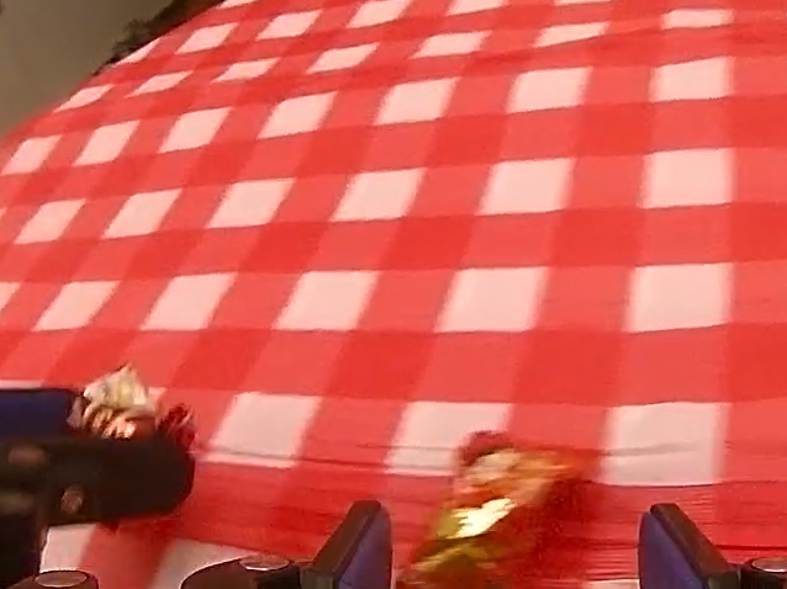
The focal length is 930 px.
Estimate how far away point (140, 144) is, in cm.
40.0
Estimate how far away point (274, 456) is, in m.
0.241
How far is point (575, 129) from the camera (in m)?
0.327
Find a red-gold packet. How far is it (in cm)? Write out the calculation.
Location: (511, 493)
Endpoints: (442, 503), (538, 549)
Apparent size = √((538 - 442)² + (549 - 503)²) = 106 px
Real size ≈ 2.3 cm
Distance from the camera = focal length × real size / apparent size = 930 × 2.3 / 106 = 20.2 cm
